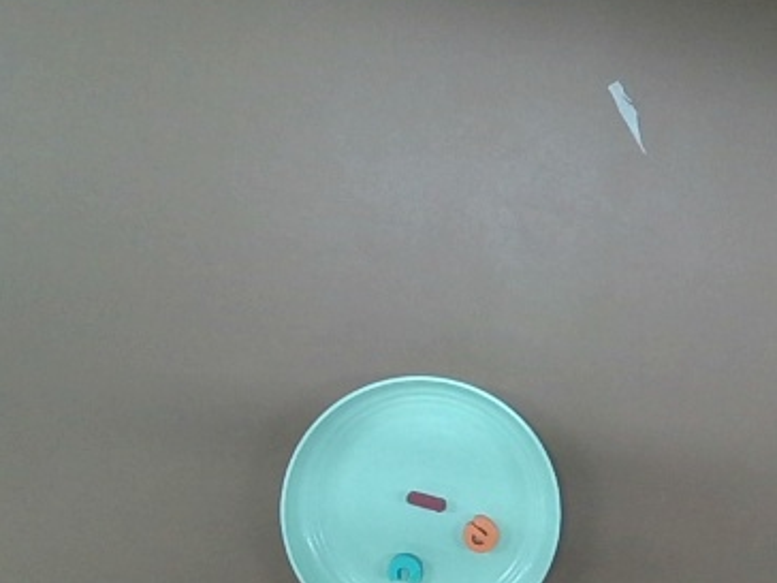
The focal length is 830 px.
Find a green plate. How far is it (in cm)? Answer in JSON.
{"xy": [430, 434], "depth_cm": 59.9}
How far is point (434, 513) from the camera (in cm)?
60.3
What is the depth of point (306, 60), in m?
0.582
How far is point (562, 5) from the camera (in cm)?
58.1
